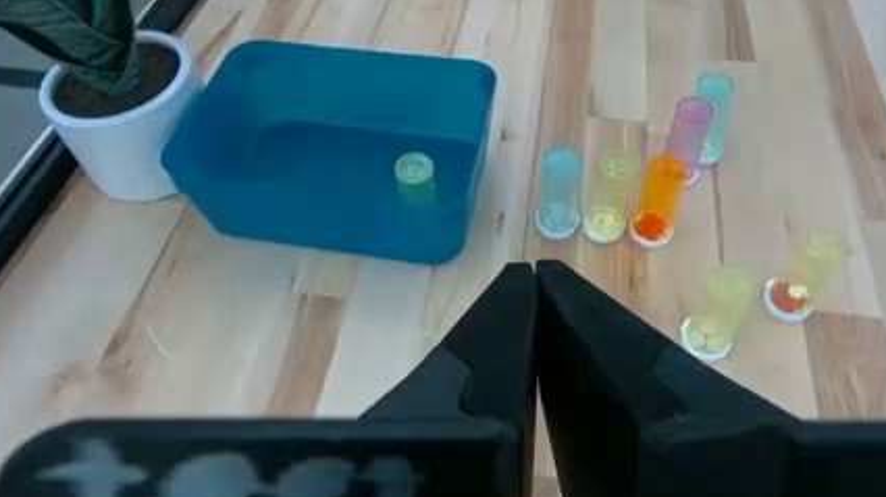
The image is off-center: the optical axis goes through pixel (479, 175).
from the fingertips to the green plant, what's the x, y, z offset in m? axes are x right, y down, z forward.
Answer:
(-0.229, -0.102, 0.236)
